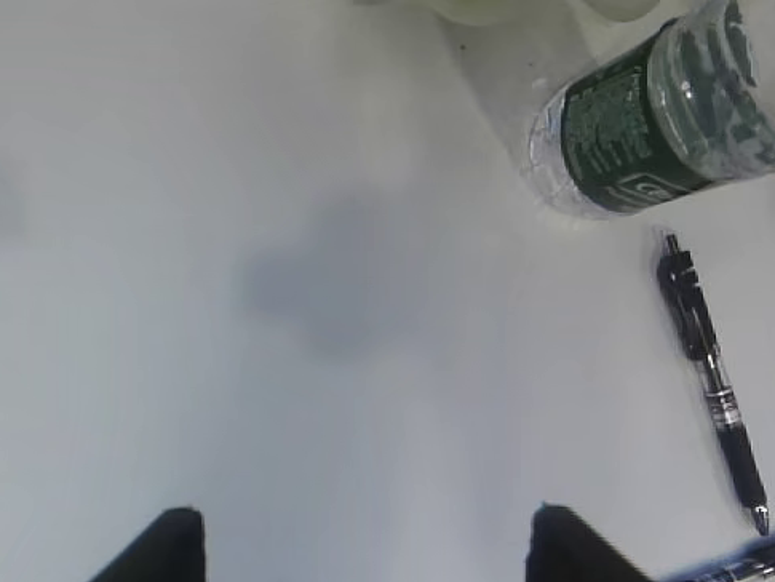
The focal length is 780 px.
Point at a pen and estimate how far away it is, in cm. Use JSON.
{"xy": [678, 275], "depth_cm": 35.6}
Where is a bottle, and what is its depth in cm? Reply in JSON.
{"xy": [745, 88], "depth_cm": 23.9}
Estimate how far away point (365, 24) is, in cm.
31.7
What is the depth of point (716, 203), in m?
0.373
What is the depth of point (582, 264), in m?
0.347
